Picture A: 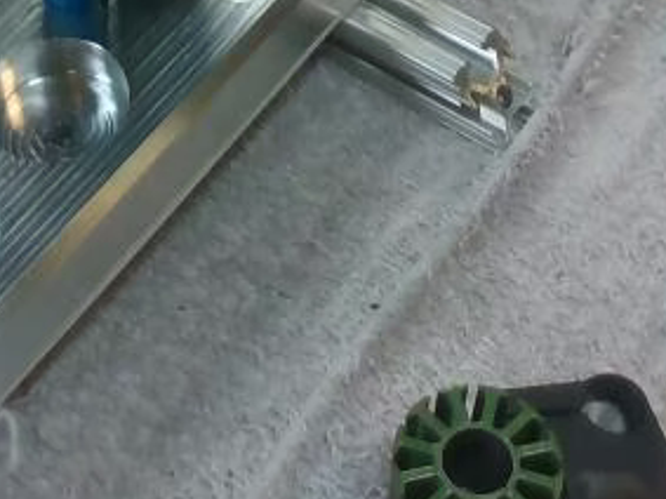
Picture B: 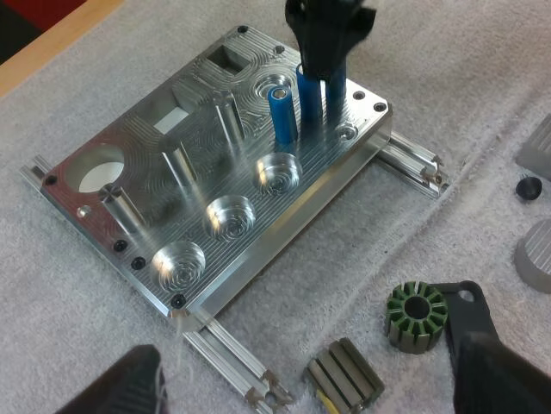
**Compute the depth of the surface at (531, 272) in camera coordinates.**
About 14.6 inches.

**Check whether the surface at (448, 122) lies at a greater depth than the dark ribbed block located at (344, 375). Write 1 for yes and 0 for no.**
1

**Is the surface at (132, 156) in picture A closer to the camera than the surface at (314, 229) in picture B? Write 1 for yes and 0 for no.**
1

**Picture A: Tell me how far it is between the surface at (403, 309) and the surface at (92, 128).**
About 3.9 inches.

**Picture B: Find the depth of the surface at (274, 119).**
About 15.3 inches.

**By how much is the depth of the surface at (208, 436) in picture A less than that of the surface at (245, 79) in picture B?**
2.7 inches.

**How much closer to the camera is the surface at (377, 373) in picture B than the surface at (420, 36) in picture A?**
2.4 inches.

